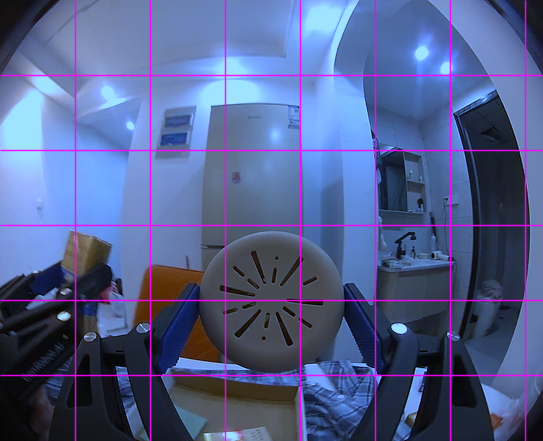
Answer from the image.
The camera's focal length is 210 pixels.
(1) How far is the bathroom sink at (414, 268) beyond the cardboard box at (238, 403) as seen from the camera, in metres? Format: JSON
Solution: {"value_m": 0.865}
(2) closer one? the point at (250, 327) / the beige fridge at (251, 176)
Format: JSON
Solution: {"value": "point at (250, 327)"}
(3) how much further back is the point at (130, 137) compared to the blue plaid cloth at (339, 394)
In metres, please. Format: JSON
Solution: {"value_m": 2.067}
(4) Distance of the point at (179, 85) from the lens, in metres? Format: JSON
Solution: {"value_m": 1.520}
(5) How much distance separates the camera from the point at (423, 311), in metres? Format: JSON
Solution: {"value_m": 1.151}
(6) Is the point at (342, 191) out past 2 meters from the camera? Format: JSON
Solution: {"value": false}
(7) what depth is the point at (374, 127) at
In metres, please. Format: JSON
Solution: {"value_m": 1.625}
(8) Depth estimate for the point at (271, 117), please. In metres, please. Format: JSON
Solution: {"value_m": 1.046}
